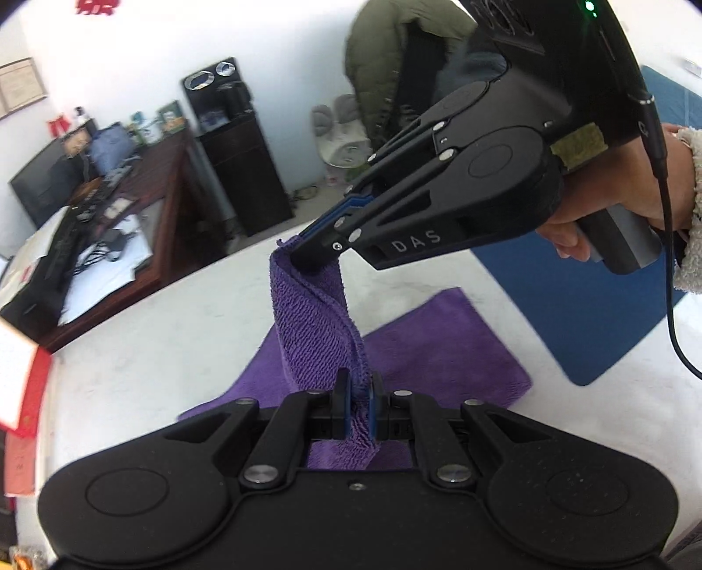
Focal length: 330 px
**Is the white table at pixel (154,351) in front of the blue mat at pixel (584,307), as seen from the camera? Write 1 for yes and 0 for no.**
0

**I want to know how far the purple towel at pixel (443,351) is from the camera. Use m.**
0.315 meters

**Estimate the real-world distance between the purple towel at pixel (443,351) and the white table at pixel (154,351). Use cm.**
38.6 centimeters

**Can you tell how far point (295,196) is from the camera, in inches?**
76.4 inches

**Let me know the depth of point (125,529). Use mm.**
34 millimeters

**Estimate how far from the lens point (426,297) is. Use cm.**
36.9 centimeters

